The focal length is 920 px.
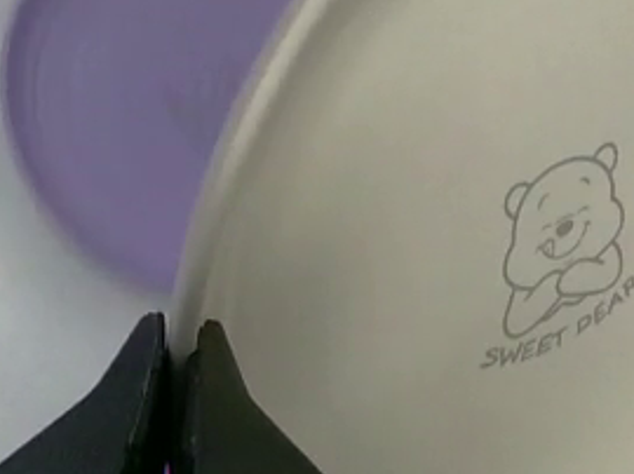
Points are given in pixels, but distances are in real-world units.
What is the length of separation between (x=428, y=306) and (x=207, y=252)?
58mm

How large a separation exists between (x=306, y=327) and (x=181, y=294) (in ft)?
0.111

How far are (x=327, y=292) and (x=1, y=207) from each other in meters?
0.281

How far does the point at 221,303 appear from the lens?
149 millimetres

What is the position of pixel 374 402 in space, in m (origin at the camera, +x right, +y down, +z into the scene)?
(0.011, 0.032, 0.180)

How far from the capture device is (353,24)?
14.5cm

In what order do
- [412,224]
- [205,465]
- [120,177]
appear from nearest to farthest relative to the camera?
[205,465]
[412,224]
[120,177]

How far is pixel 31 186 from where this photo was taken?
0.408 metres

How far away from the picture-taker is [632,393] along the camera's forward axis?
221 mm

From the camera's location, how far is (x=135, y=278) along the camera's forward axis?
41.8cm

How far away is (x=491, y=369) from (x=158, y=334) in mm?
86

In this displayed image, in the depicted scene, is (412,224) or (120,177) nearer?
(412,224)

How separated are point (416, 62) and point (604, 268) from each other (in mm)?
71

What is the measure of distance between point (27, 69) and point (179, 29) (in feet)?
0.249

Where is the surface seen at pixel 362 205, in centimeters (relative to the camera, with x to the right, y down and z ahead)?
(0.8, -0.6, 16.2)

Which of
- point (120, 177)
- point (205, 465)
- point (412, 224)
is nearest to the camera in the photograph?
point (205, 465)

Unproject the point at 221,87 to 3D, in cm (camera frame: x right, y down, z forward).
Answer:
(-4.7, -7.2, 44.3)

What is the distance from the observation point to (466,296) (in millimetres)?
183

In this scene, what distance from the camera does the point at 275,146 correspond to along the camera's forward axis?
0.145m

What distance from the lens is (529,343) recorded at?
0.649ft

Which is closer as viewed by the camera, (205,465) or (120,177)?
(205,465)

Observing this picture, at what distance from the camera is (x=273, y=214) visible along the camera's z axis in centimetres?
15.1
